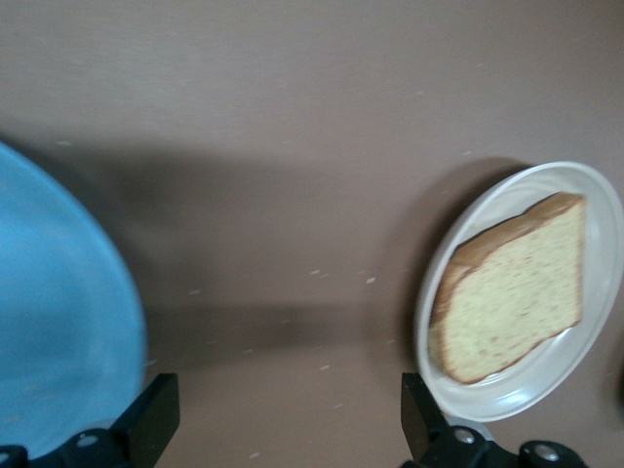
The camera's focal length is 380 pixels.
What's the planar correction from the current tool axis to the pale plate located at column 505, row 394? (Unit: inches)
Right by 6.4 inches / down by 3.0 inches.
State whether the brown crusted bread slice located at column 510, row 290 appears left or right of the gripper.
Right.
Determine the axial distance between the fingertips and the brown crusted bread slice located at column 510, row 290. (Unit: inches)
Approximately 3.8 inches.
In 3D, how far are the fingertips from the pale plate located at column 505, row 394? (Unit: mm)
Approximately 222 millimeters.
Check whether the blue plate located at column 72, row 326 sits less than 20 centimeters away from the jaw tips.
Yes.
